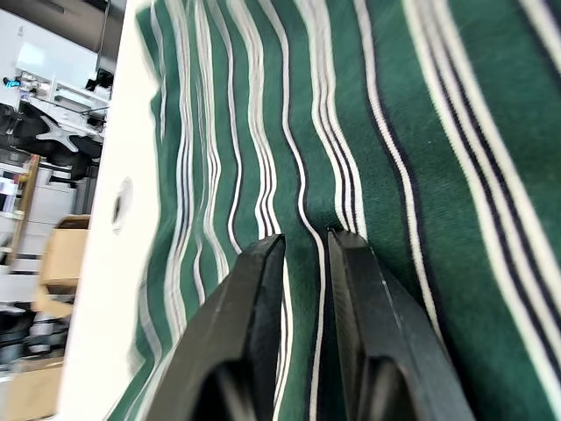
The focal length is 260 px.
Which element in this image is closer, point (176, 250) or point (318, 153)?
point (318, 153)

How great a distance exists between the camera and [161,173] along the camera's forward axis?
0.836 feet

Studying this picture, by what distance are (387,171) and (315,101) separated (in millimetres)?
50

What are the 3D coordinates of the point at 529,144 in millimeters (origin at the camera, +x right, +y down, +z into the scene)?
(58, -20, 63)

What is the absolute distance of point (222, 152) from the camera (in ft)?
0.53

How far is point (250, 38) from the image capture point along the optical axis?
15.1 cm

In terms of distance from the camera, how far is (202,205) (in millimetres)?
173

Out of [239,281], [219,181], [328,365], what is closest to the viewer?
[239,281]

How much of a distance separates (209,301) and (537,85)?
0.10 meters

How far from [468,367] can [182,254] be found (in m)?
0.17

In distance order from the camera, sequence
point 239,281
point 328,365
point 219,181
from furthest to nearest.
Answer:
point 219,181, point 328,365, point 239,281

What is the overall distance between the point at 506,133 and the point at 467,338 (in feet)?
0.17

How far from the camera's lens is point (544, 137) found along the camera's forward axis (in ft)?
0.20

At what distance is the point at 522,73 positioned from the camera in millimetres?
65

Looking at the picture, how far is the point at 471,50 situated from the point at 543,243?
0.06 m

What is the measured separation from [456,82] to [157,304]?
23.0cm

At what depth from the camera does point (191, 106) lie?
21.1 centimetres

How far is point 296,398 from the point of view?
0.11 m

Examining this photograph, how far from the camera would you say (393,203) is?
0.09 meters

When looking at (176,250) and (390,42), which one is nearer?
(390,42)

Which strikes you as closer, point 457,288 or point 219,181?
point 457,288

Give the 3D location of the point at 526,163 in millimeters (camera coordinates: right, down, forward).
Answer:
(57, -15, 64)

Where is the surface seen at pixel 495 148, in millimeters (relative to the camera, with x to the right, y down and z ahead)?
(53, -20, 68)
